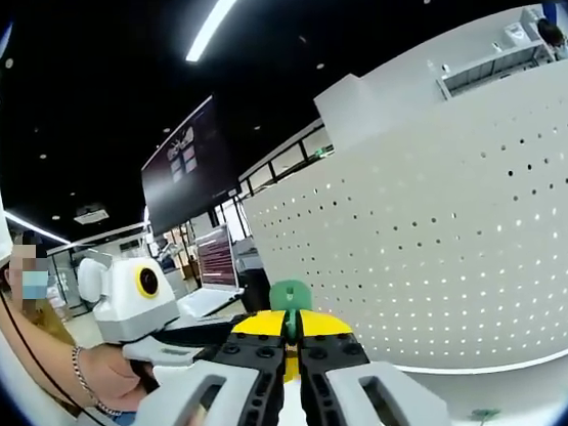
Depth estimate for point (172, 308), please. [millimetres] 165 mm
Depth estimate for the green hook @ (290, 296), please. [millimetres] 124 mm
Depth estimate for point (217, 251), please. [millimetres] 808 mm
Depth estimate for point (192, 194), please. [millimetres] 712 mm
